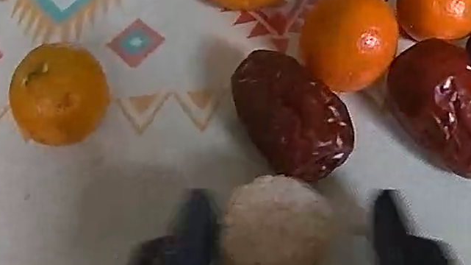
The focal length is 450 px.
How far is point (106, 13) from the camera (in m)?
0.176
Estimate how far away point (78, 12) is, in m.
0.175
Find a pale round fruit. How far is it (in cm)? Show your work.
Pixel: (275, 236)
Edges: (221, 219), (325, 254)
Apparent size = sqrt((325 - 221)**2 + (254 - 219)**2) = 110 px
Actual size ~ 2.8 cm
Distance from the camera = focal length * actual size / apparent size = 450 * 2.8 / 110 = 11.5 cm
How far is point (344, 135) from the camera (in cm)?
12.3
